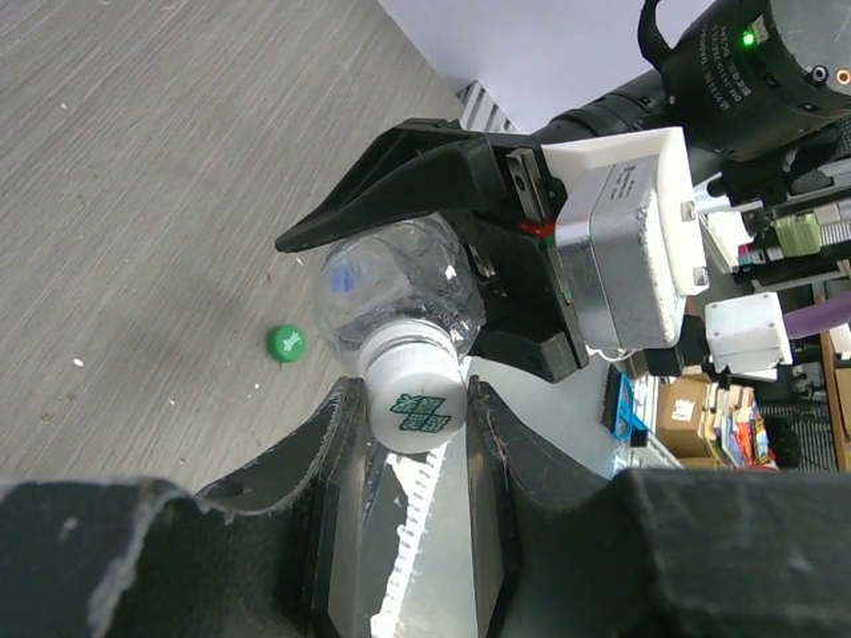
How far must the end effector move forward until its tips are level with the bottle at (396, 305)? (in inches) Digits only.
1.6
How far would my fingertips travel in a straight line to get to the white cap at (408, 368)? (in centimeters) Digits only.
1.4
